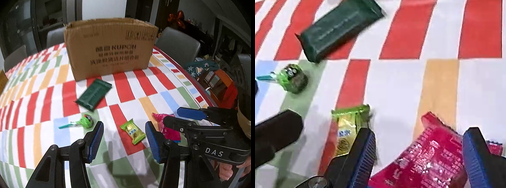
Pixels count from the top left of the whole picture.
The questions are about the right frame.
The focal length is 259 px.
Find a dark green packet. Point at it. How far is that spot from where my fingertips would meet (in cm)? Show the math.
Where the fingertips would meet: at (421, 136), depth ≈ 12.9 cm
Dark green packet: at (340, 26), depth ≈ 24.7 cm
Forward = object depth - fingertip depth = 24.7 - 12.9 = 11.8 cm
Right of the fingertips ≈ -7.9 cm
Down from the fingertips ≈ -7.5 cm
Distance = sqrt(forward^2 + right^2 + down^2) = sqrt(11.8^2 + (-7.9)^2 + (-7.5)^2) = 16.1 cm
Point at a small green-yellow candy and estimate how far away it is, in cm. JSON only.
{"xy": [349, 128], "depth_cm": 17.6}
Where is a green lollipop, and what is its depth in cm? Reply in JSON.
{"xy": [291, 78], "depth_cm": 21.0}
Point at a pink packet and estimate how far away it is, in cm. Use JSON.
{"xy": [427, 173], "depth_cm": 13.6}
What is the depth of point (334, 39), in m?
0.239
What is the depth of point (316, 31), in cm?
24.8
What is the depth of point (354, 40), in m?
0.243
